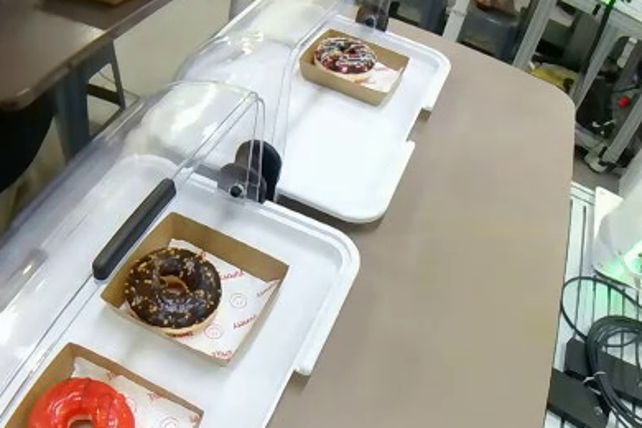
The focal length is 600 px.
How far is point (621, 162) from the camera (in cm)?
259.8
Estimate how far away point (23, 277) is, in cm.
36.7
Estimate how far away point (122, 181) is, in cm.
42.1
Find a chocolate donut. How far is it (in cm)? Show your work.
Position in the image: (172, 290)
Opposite edges: (132, 270), (216, 308)
Apparent size = sqrt((216 - 132)^2 + (308 - 270)^2) = 92 px
Real size: about 9.1 cm
Distance = focal length * real size / apparent size = 600 * 9.1 / 92 = 59.3 cm
